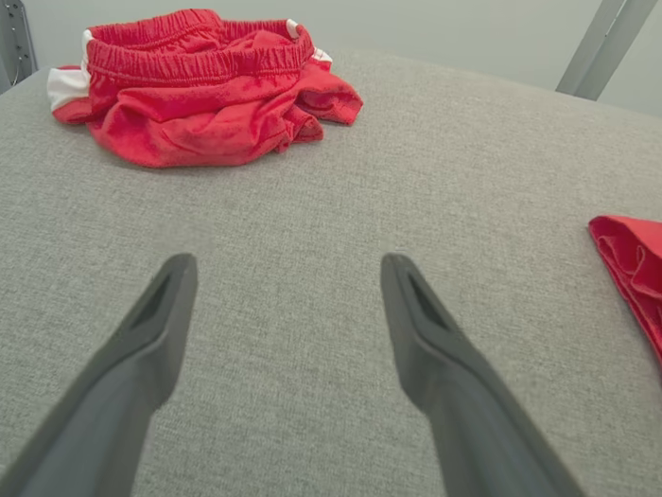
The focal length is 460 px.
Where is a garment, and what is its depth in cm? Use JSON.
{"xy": [196, 89], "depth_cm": 27.5}
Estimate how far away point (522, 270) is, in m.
0.253
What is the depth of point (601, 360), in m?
0.221
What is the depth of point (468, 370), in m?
0.074
